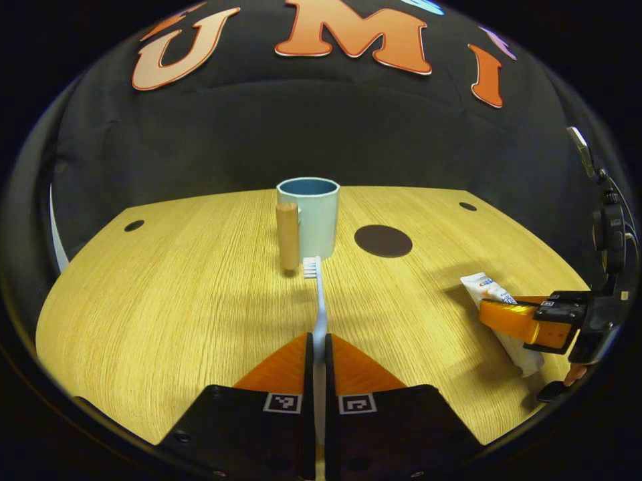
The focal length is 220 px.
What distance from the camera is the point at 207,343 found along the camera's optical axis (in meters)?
0.173

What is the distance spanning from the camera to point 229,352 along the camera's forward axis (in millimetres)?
168

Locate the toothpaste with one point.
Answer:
[491, 288]

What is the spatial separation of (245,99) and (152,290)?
0.474 meters

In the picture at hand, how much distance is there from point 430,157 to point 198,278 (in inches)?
25.44

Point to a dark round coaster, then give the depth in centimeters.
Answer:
(382,240), 34.5 centimeters

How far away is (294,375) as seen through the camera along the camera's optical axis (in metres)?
0.086

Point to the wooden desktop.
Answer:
(187, 321)

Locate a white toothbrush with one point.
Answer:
(319, 307)

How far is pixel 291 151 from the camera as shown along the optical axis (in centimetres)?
47.9

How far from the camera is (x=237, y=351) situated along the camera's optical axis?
171 mm

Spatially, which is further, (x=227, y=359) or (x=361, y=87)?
(x=361, y=87)

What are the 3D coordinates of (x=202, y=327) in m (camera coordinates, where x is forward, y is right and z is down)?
(0.189, -0.128, 0.108)

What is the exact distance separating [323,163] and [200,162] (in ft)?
1.044

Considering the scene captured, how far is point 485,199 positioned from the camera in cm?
63.7

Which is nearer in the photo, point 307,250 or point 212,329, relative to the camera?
point 212,329

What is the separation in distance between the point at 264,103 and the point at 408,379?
0.592 meters

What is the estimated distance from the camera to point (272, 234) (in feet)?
1.175

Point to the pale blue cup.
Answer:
(314,217)

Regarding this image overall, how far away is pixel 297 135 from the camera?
0.452 m

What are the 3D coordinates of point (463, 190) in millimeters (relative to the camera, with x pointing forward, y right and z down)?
(617, 506, -205)

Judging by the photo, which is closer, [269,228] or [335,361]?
[335,361]
